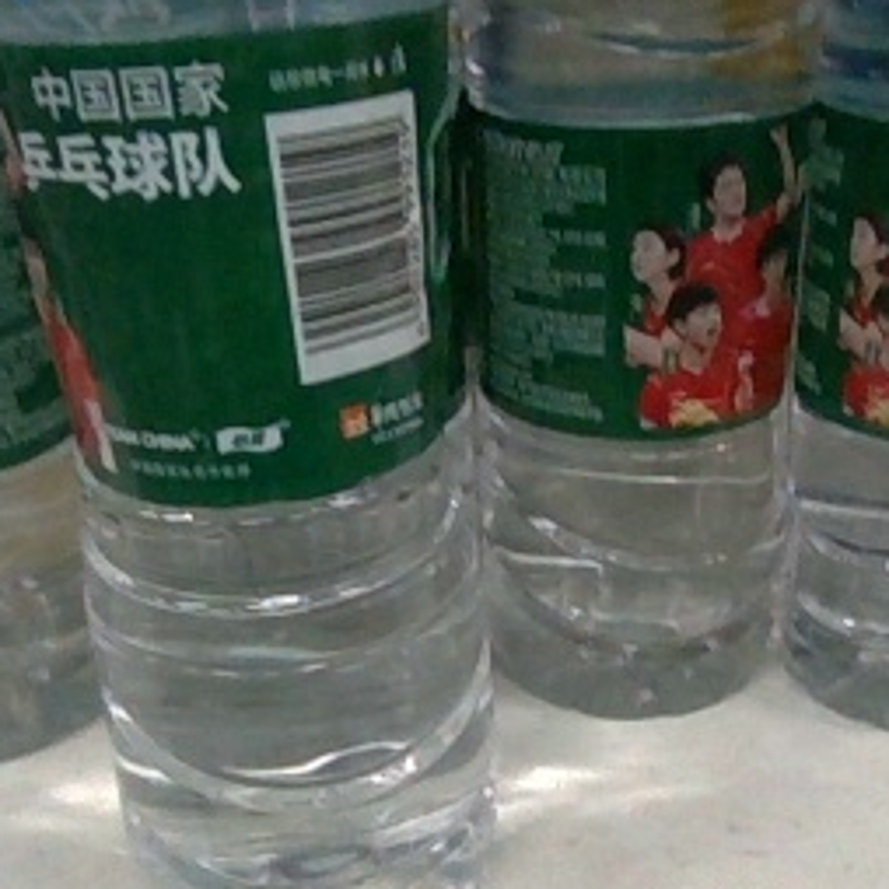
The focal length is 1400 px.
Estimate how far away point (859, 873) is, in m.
0.243
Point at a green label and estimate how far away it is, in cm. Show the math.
Location: (232, 190)
Edge pixels: (218, 37), (259, 501)
Apparent size = √((259 - 218)² + (501 - 37)²) = 466 px
Actual size ≈ 5.4 cm
Distance from the camera = focal length · actual size / apparent size = 1400 · 5.4 / 466 = 16.2 cm
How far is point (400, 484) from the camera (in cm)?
18.6
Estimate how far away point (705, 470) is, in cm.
25.4
